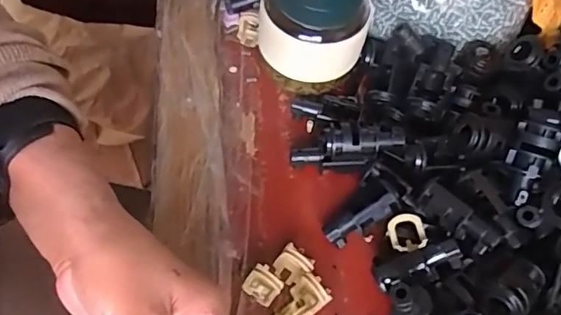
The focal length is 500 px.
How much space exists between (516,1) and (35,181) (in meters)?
0.33

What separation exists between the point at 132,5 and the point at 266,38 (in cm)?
54.2

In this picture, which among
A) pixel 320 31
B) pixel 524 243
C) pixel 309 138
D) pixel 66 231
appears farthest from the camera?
pixel 309 138

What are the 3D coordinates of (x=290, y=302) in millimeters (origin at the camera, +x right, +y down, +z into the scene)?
(6, 91, 317)

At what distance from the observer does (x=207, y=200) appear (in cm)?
32.9

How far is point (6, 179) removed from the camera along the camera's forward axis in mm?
276

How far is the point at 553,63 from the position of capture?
33.4 cm

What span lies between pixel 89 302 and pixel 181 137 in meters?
0.14

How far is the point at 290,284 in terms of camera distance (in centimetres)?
32.2

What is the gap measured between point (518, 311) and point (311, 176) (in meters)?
0.15

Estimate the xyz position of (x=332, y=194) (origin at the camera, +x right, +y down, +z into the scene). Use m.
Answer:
(0.036, 0.026, 0.352)

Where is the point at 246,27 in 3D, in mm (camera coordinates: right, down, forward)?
(-27, -106, 409)

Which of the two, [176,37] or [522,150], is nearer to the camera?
[522,150]

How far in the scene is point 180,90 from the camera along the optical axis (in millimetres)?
365

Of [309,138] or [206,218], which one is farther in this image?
[309,138]

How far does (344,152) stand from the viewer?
33.4 cm

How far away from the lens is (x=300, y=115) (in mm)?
372

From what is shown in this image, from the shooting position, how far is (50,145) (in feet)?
0.88

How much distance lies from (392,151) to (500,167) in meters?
0.07

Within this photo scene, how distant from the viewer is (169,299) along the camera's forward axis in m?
0.23

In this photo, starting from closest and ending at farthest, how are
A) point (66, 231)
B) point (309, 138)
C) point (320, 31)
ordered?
point (66, 231) < point (320, 31) < point (309, 138)

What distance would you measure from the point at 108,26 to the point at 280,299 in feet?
1.44

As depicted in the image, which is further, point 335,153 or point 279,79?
point 279,79
